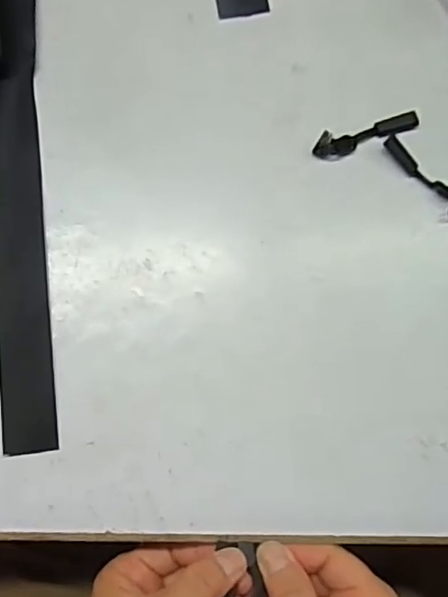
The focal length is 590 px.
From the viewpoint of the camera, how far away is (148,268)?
0.341 meters

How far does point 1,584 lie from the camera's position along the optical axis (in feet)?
1.358

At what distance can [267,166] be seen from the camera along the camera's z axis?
0.360 meters

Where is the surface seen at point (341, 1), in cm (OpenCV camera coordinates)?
(6.7, -17.5, 39.0)

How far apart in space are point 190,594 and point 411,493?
13.2 centimetres

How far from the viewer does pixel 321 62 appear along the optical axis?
0.378 metres

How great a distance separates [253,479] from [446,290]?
0.500ft

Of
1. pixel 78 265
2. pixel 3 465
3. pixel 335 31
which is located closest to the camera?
pixel 3 465

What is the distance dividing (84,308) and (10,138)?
114 millimetres

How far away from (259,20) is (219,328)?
0.190 metres

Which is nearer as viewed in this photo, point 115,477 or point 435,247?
point 115,477

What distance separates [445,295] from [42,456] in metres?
0.244

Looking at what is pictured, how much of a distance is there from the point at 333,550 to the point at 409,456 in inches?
2.58

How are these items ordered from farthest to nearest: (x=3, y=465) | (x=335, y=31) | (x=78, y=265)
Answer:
(x=335, y=31), (x=78, y=265), (x=3, y=465)

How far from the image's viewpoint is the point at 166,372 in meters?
0.328

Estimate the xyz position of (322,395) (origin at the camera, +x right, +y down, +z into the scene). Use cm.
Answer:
(5.3, 5.5, 33.4)

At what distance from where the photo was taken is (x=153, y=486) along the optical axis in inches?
12.38

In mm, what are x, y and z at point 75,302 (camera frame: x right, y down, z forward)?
(-85, 3, 332)

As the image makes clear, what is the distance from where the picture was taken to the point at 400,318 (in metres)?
0.352

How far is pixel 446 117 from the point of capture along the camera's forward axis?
376 mm

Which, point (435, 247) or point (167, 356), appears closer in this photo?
point (167, 356)

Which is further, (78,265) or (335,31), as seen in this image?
(335,31)

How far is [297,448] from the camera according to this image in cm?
32.8
